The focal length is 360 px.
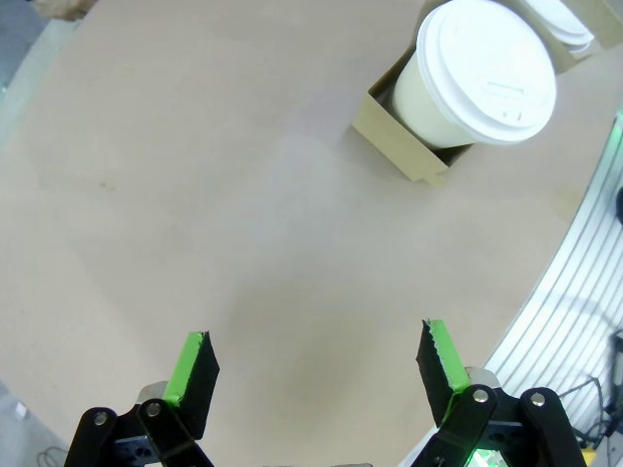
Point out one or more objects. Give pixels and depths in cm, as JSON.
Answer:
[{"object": "carrier", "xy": [396, 130], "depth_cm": 26.3}]

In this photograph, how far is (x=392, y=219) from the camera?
13.44 inches

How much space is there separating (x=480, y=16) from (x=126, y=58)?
34.6 centimetres

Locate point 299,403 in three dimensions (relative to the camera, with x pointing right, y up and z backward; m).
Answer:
(-0.012, -0.173, -0.343)

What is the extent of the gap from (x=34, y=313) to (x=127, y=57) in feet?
1.021

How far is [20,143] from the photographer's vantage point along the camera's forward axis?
0.326 meters

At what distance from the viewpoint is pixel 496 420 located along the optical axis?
8.3cm

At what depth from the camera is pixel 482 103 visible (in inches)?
6.49

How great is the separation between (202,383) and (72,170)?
33.0 cm

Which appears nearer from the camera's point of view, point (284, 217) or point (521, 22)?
point (521, 22)

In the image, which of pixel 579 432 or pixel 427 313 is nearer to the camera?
pixel 427 313

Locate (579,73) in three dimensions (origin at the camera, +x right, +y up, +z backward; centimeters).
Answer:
(34.5, 20.9, -34.5)

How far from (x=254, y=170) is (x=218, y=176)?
0.116ft

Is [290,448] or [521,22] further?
[290,448]

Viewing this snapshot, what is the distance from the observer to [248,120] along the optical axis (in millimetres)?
335

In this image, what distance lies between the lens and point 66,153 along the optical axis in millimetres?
329

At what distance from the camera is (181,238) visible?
336 mm

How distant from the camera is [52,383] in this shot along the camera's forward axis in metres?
0.334
